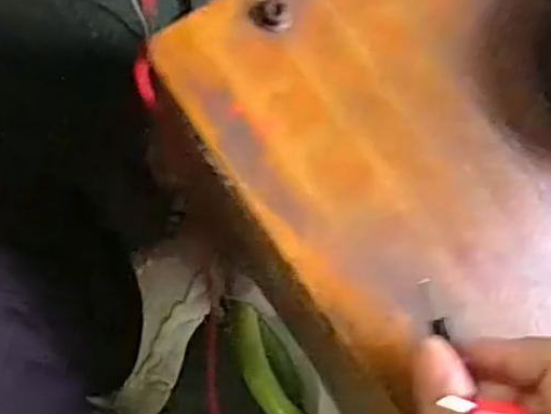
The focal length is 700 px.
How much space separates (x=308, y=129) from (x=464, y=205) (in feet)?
0.238

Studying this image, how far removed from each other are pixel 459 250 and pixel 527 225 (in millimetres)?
34

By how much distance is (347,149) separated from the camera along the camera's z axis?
0.287 m

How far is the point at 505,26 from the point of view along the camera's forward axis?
301 millimetres

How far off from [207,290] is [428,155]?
46.9 centimetres

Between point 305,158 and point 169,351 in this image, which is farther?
point 169,351

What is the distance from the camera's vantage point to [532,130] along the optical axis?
299mm

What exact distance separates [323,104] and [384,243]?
0.201 feet

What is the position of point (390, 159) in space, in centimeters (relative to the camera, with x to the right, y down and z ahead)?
(4.7, -1.9, 28.9)

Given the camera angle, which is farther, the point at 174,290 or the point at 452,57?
the point at 174,290

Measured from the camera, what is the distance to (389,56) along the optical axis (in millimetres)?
294

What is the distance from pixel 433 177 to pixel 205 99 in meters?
0.097

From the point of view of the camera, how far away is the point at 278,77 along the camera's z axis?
28.5cm

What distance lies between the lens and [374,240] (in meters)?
0.284

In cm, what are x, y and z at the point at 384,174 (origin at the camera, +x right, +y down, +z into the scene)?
(4.5, -1.3, 28.8)

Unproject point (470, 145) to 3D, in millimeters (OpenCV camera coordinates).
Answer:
(82, -26, 294)

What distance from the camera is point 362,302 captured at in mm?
277

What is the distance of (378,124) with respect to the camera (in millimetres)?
289

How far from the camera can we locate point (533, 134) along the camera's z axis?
0.978 ft

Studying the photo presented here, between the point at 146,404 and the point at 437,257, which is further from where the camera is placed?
the point at 146,404

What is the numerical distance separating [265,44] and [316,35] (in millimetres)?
21
